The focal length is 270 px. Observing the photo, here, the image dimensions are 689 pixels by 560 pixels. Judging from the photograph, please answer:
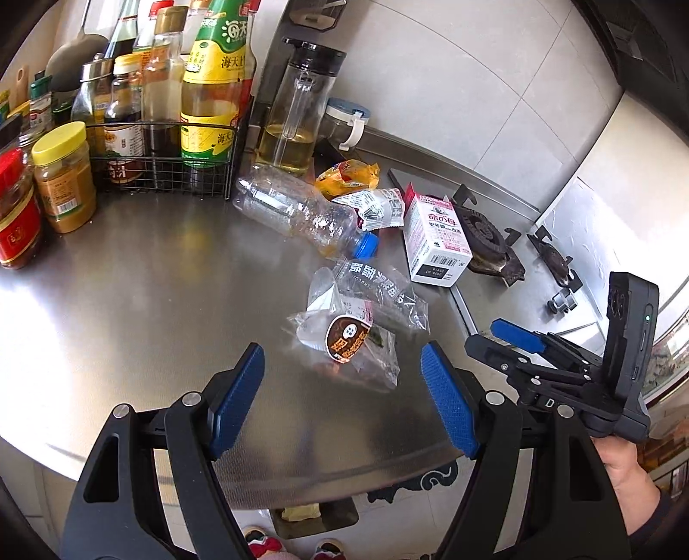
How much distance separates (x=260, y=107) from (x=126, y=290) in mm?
395

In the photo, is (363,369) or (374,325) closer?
(363,369)

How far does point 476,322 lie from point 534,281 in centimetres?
30.0

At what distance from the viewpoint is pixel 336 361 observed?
0.711ft

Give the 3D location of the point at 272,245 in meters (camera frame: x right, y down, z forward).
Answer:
(-0.076, -0.033, 0.271)

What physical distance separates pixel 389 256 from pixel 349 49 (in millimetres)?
421

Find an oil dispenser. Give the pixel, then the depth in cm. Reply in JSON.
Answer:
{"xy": [297, 112], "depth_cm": 27.7}

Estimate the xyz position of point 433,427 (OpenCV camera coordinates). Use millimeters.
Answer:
(81, 137, 205)

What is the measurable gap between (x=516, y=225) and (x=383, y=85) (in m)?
0.563

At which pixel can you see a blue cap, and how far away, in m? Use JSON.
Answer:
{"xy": [366, 246], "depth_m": 0.264}

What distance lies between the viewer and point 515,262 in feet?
1.248

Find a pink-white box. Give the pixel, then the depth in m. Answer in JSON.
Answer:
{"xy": [435, 239], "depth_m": 0.284}

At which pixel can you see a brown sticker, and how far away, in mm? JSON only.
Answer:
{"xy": [344, 340], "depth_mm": 194}

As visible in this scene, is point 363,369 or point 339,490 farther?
point 363,369

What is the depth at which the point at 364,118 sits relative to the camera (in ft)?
1.345

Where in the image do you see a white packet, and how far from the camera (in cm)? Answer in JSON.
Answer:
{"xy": [374, 206], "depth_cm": 30.6}

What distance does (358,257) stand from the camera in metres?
0.265

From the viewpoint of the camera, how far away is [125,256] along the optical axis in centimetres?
19.2

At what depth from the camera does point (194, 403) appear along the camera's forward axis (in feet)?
0.222

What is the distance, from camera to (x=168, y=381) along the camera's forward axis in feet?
0.496

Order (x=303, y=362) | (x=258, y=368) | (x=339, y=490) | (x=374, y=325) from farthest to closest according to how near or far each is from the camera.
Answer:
(x=374, y=325), (x=303, y=362), (x=339, y=490), (x=258, y=368)

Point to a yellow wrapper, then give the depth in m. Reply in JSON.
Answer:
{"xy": [346, 174], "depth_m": 0.315}

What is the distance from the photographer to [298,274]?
26.1cm
